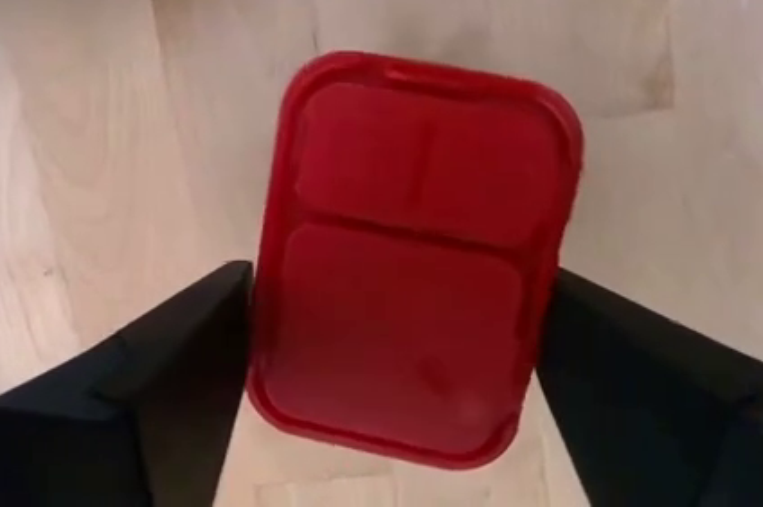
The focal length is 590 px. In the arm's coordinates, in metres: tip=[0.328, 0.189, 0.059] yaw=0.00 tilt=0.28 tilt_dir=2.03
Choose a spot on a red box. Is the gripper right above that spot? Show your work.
Red box: at (411, 256)
Going straight down, the gripper lands at: (392, 290)
Gap right in the image ≈ 0.004 m
Gap up in the image ≈ 0.010 m
Image right, in the arm's axes = (cos(yaw), sin(yaw)) = (cos(0.00), sin(0.00)) = (1.000, 0.000)
Image up, in the arm's axes = (-sin(yaw), cos(yaw)) = (0.000, 1.000)
Move = gap right × image right + gap up × image up = 0.004 × (1.000, 0.000) + 0.010 × (0.000, 1.000) = (0.004, 0.010) m
New position = tip + move = (0.328, 0.189) + (0.004, 0.010) = (0.332, 0.199) m
Distance to move = √(0.004² + 0.010²) = 0.011 m
Lined up (within 0.02 m)? 0.011 < 0.02, so yes
